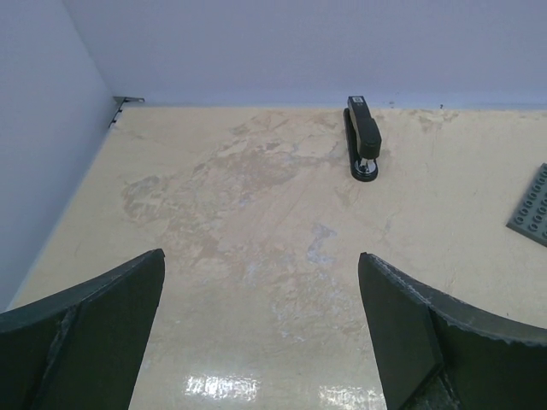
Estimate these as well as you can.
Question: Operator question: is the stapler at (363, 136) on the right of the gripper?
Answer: yes

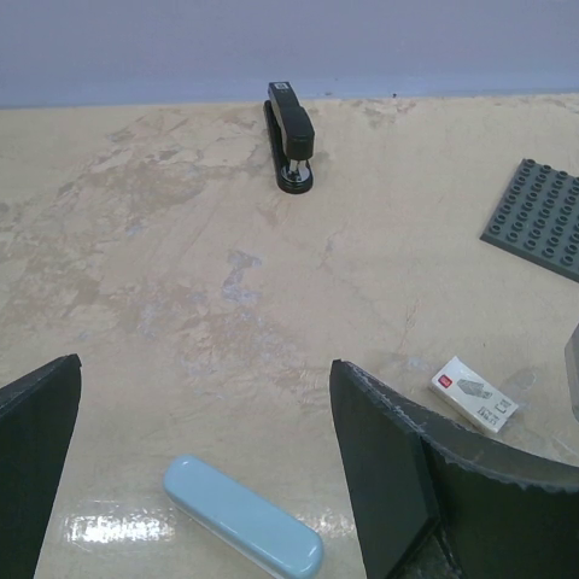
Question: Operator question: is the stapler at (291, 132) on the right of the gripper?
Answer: yes

